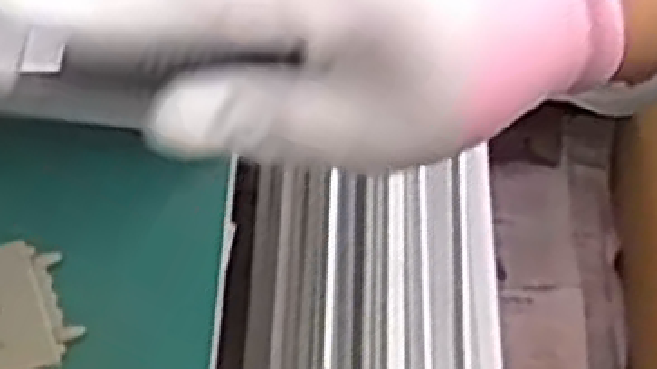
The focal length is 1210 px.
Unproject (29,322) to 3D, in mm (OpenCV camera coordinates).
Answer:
(-158, 73, 635)

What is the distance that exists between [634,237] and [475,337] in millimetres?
518

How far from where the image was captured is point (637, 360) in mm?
1279

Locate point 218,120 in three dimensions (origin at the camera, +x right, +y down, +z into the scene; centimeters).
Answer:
(-2.8, -1.6, 30.9)

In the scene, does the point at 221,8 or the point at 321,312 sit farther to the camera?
the point at 321,312

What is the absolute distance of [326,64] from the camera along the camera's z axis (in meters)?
0.314

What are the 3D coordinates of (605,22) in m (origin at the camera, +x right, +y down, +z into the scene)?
(0.078, -0.045, 0.347)

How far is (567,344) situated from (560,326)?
0.069ft

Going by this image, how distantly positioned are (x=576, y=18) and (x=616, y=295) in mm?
947

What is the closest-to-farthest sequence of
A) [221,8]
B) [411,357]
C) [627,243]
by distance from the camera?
[221,8] → [411,357] → [627,243]

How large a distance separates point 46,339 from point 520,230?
702 mm

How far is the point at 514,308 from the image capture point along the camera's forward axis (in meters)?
1.213

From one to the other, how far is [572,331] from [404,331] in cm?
47.9

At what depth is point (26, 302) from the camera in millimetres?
642

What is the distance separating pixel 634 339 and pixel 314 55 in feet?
3.373

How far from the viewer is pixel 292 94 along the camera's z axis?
310mm

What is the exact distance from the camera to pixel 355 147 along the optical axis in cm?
31.9

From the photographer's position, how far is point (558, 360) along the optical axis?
3.847 ft

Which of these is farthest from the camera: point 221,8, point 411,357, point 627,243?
point 627,243

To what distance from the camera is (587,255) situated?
125.5 cm

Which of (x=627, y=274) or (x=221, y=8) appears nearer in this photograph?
(x=221, y=8)

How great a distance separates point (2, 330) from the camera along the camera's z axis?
0.632 metres
